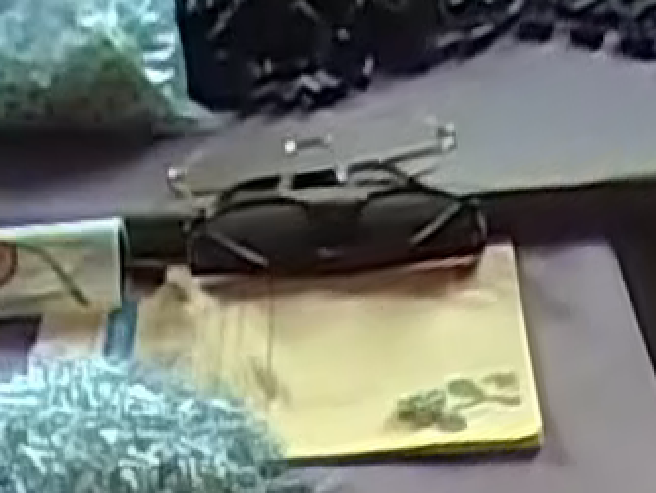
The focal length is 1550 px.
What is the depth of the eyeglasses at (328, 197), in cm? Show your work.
Edges: (185, 229), (478, 199)
Physical span ≈ 13.1 cm
Span in the image = √((478 - 185)² + (229 - 199)²) = 295 px
Distance from the camera = focal length · physical span / span in the image = 1550 · 13.1 / 295 = 68.8 cm
